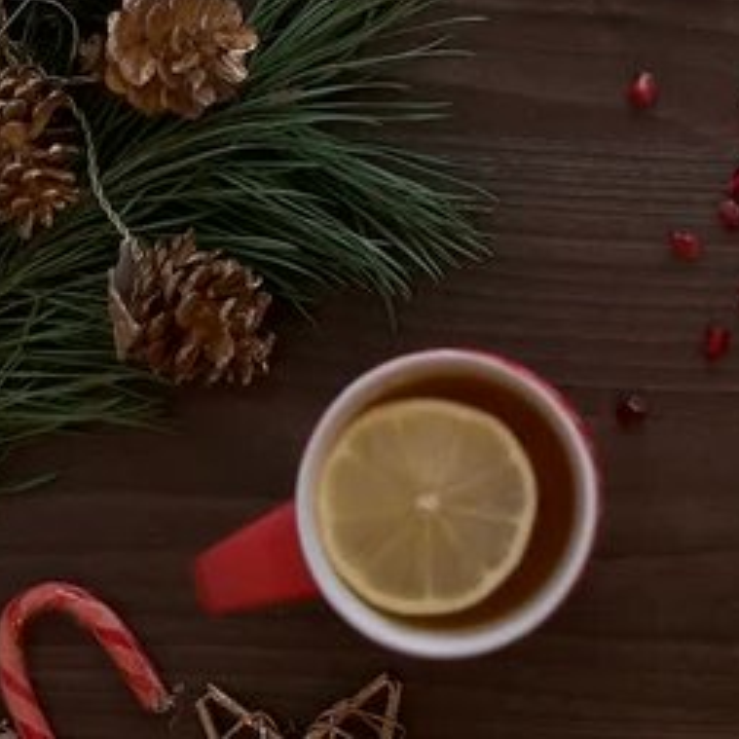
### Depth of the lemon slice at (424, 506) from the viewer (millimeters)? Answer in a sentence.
Seen from the camera, the lemon slice at (424, 506) lies at a depth of 861 millimeters.

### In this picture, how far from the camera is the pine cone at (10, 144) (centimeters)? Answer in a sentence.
Looking through the camera, the pine cone at (10, 144) is about 89.7 centimeters away.

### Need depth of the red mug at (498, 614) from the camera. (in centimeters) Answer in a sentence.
Seen from the camera, the red mug at (498, 614) lies at a depth of 87.1 centimeters.

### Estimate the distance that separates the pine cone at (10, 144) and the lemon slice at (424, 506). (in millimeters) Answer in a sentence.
The segment joining the pine cone at (10, 144) and the lemon slice at (424, 506) has a length of 159 millimeters.

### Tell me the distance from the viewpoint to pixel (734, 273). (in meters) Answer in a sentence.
From the lens, pixel (734, 273) is about 0.940 meters away.

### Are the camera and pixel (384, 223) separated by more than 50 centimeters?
Yes

